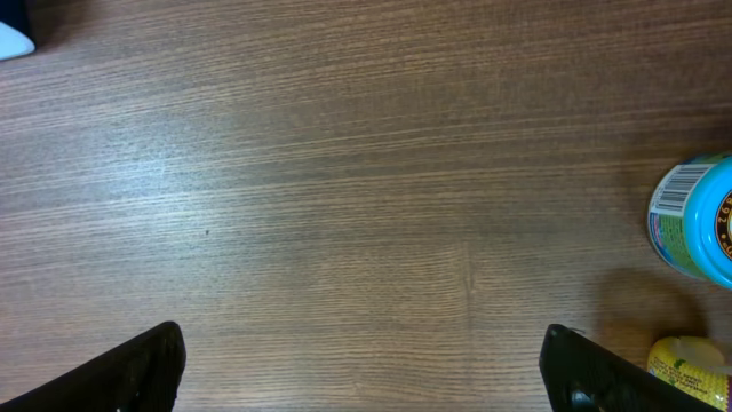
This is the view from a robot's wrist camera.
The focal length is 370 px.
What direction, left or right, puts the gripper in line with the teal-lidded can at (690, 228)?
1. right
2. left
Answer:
1.
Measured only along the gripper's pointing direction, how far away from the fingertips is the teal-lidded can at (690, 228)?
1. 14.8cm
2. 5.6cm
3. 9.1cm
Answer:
3.
